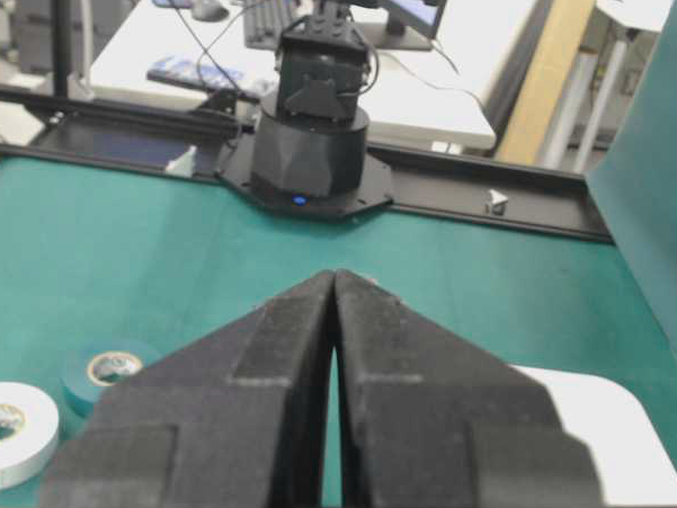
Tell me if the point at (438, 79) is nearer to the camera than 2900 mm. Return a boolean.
true
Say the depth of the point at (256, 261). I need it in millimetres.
roughly 684 mm
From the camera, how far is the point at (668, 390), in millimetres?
roughly 624 mm
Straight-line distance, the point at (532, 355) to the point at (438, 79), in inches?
roughly 33.2 in
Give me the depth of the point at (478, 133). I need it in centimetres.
roughly 117.6 cm
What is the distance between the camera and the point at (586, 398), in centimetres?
roughly 55.1 cm
